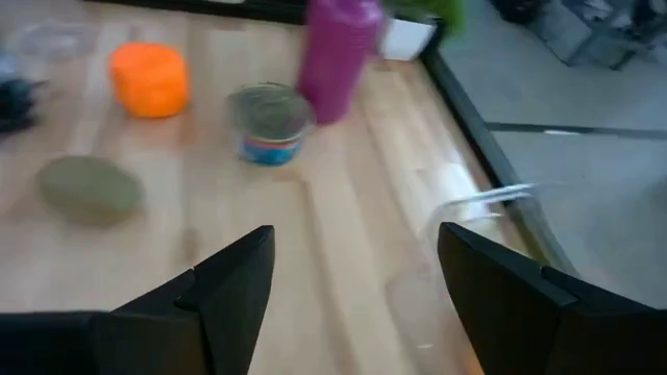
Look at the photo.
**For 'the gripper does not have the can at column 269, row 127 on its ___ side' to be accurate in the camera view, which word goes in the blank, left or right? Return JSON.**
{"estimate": "right"}

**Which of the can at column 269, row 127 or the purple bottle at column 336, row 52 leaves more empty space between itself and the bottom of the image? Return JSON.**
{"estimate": "the purple bottle"}

